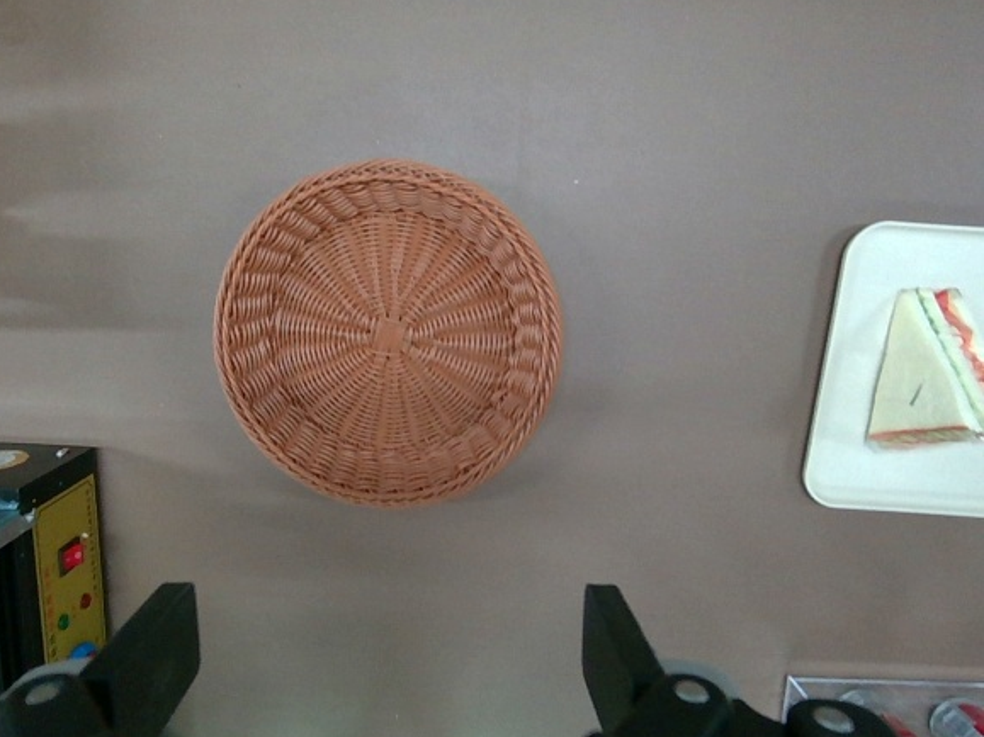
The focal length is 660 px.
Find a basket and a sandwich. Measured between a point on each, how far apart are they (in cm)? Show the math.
Basket: pixel (390, 320), depth ≈ 59.4 cm
Sandwich: pixel (928, 391), depth ≈ 58.6 cm
Difference across the image ≈ 48.7 cm
Depth difference = 59.4 − 58.6 = 0.8 cm
Total distance = √(difference across the image² + depth difference²) = √(48.7² + 0.8²) = 48.7 cm
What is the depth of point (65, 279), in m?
0.603
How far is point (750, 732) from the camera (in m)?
0.100
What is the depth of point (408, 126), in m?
0.570
